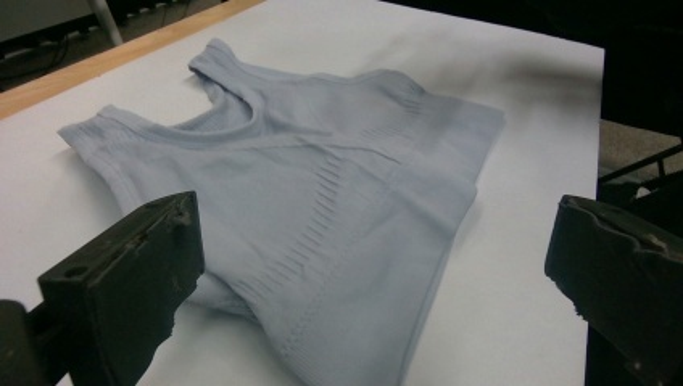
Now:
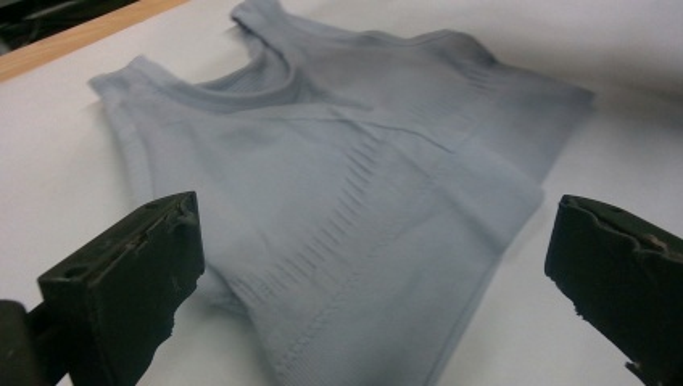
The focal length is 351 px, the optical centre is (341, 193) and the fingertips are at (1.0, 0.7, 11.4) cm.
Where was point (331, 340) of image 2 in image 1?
[325, 321]
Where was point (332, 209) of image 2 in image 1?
[309, 218]
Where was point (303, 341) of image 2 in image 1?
[302, 325]
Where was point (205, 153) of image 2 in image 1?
[189, 183]
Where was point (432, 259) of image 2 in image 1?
[397, 250]
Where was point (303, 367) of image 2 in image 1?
[305, 346]
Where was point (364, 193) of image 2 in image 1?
[335, 202]
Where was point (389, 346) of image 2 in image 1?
[373, 323]
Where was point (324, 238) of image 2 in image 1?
[306, 242]
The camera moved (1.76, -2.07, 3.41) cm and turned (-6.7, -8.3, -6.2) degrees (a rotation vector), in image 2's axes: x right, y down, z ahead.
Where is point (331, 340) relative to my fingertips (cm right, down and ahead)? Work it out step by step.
Same point in image 1: (325, 321)
Lens distortion: small
With the camera's turn undone = (325, 321) rotated by (6.7, 8.3, 6.2) degrees = (364, 277)
Shift in y = 277 - 340 = -63 px
Pixels from centre = 277 - 193 = 84 px
Depth = (focal length * move down - pixels from centre * move ahead) / shift = (351 * (-2.07) - 84 * 3.41) / (-63) = (-726.57 - 286.44) / (-63) = -1013.01 / (-63) = 16.1 cm
Right of the camera = (x - centre x) * depth / focal length = (331 - 341) * 16.1 / 351 = -0.5 cm
Down from the camera = (y - centre y) * depth / focal length = (340 - 193) * 16.1 / 351 = 6.7 cm
Offset = (right, down, depth) - fingertips = (-0.5, 6.7, 16.1) - (1.0, 0.7, 11.4) = (-1.5, 6.0, 4.7) cm
Would the fingertips close on that exact spot? no
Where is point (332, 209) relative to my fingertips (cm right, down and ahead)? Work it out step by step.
Same point in image 1: (309, 218)
Lens distortion: small
With the camera's turn undone = (309, 218) rotated by (6.7, 8.3, 6.2) degrees = (360, 176)
Shift in y = 176 - 209 = -33 px
Pixels from centre = 176 - 193 = -17 px
Depth = (focal length * move down - pixels from centre * move ahead) / shift = (351 * (-2.07) - (-17) * 3.41) / (-33) = (-726.57 - (-57.97)) / (-33) = -668.6 / (-33) = 20.3 cm
Right of the camera = (x - centre x) * depth / focal length = (332 - 341) * 20.3 / 351 = -0.5 cm
Down from the camera = (y - centre y) * depth / focal length = (209 - 193) * 20.3 / 351 = 0.9 cm
Offset = (right, down, depth) - fingertips = (-0.5, 0.9, 20.3) - (1.0, 0.7, 11.4) = (-1.5, 0.2, 8.9) cm
Would the fingertips close on that exact spot? no
